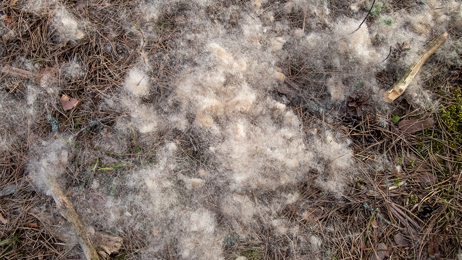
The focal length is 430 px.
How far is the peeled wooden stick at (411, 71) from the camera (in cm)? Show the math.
Opposite edges: (447, 33), (385, 101)
Real size ≈ 15.2 cm
Size in pixels = √((447 − 385)² + (101 − 33)²) = 92 px
Depth = focal length × real size / size in pixels = 430 × 15.2 / 92 = 71.0 cm
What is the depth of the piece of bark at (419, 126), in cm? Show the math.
Opposite edges: (398, 124), (436, 121)
Real size ≈ 6.3 cm
Size in pixels = √((436 − 398)² + (124 − 121)²) = 38 px
Depth = focal length × real size / size in pixels = 430 × 6.3 / 38 = 71.3 cm
